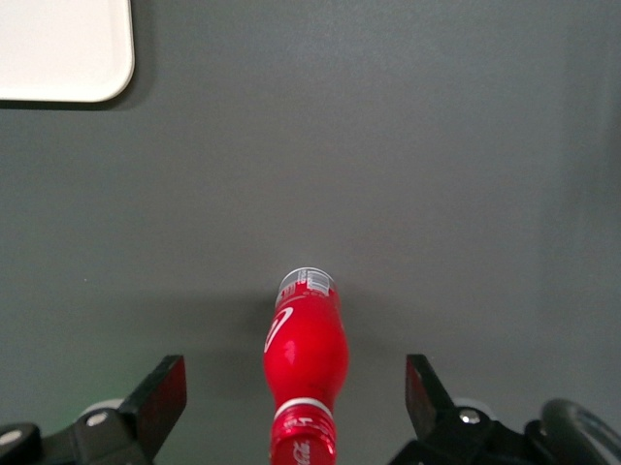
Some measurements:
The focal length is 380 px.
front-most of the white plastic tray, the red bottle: the red bottle
